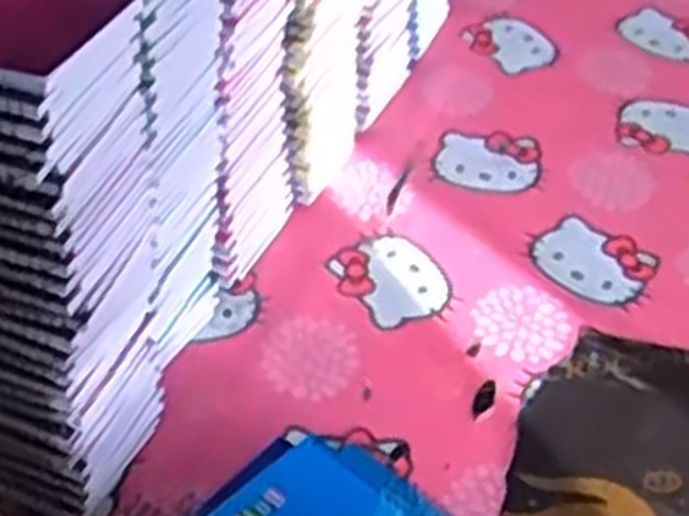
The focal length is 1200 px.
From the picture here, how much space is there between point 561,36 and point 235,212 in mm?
439

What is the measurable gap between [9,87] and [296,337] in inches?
13.19

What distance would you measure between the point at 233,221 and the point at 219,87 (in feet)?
0.38

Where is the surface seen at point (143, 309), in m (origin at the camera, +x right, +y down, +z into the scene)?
(-0.112, 0.028, 0.666)

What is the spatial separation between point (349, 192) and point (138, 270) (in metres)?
0.29

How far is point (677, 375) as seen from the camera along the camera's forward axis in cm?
76.6

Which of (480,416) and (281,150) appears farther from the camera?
(281,150)

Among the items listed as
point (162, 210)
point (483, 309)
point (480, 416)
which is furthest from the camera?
point (483, 309)

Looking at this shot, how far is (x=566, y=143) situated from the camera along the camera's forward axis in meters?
0.93

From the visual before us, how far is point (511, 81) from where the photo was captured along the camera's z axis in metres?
1.02

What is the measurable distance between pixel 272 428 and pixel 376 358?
0.09 m

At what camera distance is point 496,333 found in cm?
78.1

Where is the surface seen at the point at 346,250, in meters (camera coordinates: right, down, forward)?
(0.001, -0.005, 0.834)

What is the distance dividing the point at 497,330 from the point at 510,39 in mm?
370

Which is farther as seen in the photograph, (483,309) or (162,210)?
(483,309)

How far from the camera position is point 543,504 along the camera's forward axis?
0.68 metres

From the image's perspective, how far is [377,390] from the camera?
0.74 meters

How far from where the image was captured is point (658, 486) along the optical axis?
69.5cm

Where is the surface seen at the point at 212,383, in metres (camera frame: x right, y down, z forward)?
(-0.081, 0.076, 0.740)

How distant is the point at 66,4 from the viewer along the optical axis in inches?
20.64

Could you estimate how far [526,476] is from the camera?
69.3 cm

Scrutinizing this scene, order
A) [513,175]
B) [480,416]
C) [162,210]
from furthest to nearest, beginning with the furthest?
1. [513,175]
2. [480,416]
3. [162,210]

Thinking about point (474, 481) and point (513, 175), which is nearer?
point (474, 481)
